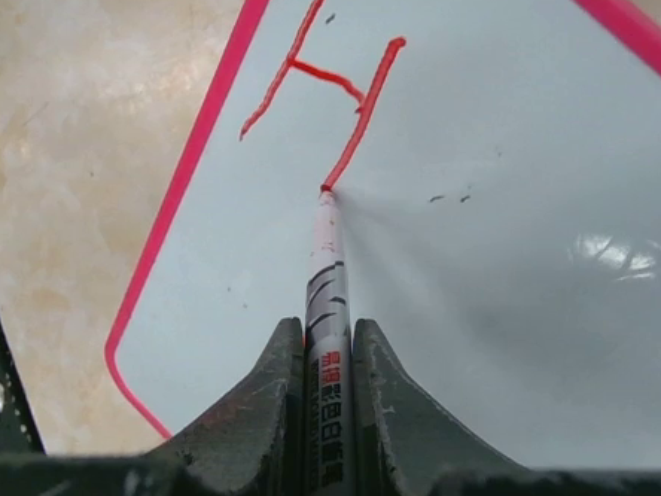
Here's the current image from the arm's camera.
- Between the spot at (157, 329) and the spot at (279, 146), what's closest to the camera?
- The spot at (279, 146).
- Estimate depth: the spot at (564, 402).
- 0.178m.
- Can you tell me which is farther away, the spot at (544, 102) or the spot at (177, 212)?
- The spot at (177, 212).
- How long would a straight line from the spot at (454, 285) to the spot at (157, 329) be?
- 0.149m.
